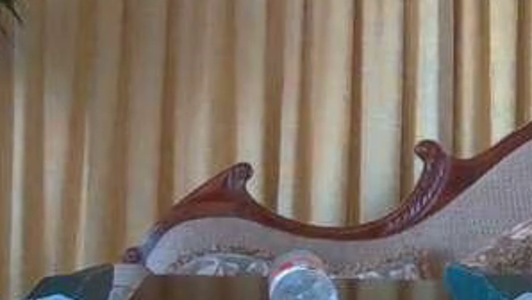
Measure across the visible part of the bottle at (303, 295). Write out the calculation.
Real size: about 6.8 cm
Opposite edges: (268, 295), (338, 295)
Size in pixels = 338 - 268 = 70 px
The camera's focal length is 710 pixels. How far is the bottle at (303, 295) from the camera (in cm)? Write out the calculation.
Distance = focal length * real size / size in pixels = 710 * 6.8 / 70 = 69.0 cm
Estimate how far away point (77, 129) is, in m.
2.654
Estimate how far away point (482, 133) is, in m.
2.659
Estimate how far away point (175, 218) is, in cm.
209.8
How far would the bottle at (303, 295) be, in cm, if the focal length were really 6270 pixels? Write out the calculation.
Distance = focal length * real size / size in pixels = 6270 * 6.8 / 70 = 609.1 cm
